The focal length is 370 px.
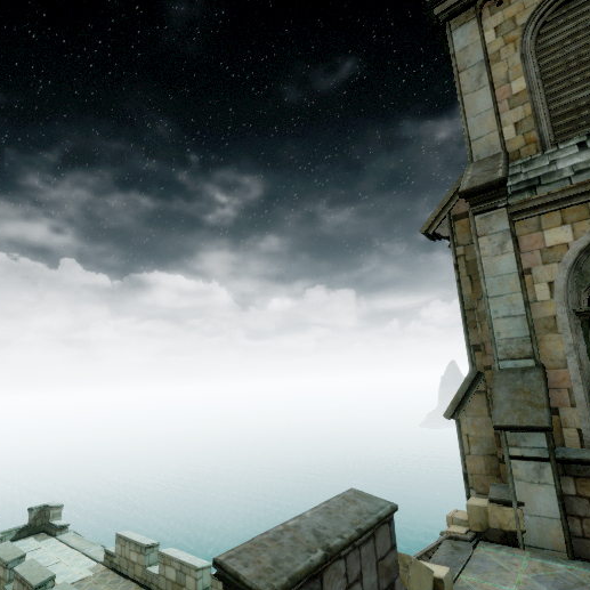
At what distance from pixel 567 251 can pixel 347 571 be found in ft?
23.0

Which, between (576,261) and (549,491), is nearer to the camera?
(549,491)

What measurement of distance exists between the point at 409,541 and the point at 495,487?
84825 mm

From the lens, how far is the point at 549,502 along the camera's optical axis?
6327 millimetres

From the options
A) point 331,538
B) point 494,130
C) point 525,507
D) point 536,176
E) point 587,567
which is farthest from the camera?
point 494,130

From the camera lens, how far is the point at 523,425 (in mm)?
6510

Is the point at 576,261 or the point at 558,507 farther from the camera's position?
the point at 576,261

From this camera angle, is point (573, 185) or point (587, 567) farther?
point (573, 185)

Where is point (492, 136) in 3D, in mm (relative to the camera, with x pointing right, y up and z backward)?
(4864, 3879, -9206)

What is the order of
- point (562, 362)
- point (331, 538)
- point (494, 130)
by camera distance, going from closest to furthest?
point (331, 538), point (562, 362), point (494, 130)

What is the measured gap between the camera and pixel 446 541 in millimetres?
6927

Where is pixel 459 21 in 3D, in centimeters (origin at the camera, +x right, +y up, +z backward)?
(444, 738, -1024)

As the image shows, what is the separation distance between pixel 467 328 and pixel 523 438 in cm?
286

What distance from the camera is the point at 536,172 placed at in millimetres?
7980

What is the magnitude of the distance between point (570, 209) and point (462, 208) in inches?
97.2

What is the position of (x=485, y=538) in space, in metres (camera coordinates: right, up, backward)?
(3.66, -4.70, -6.85)

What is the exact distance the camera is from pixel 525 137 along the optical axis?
8.74 metres

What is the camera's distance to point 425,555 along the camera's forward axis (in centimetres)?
723

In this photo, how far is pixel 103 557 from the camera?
15.7 metres

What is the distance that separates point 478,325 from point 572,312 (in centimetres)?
198

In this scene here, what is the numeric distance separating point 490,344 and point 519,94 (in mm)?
6026

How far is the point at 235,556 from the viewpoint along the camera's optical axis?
3.13 metres

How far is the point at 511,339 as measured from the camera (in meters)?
7.51
